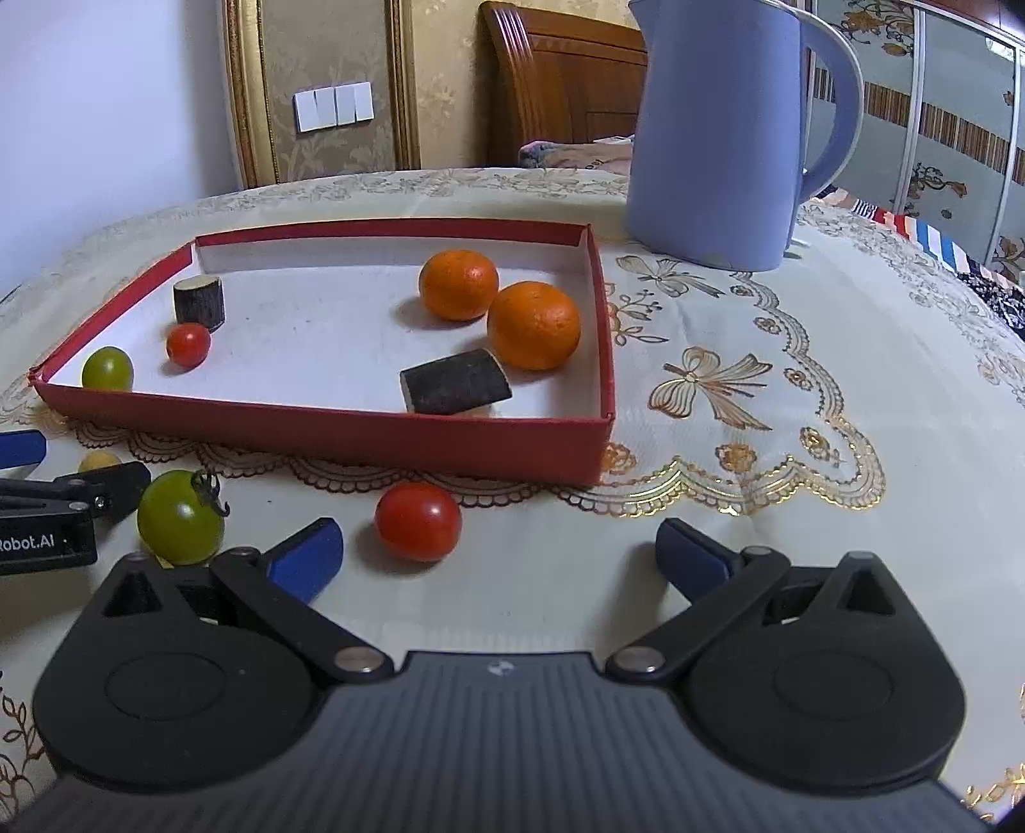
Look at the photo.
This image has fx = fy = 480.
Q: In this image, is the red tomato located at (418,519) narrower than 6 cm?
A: Yes
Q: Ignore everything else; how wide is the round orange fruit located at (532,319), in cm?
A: 4.2 cm
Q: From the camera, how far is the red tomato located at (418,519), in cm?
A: 13.9 cm
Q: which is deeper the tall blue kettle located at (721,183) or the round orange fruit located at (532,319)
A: The tall blue kettle
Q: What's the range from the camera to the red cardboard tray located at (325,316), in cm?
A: 26.7 cm
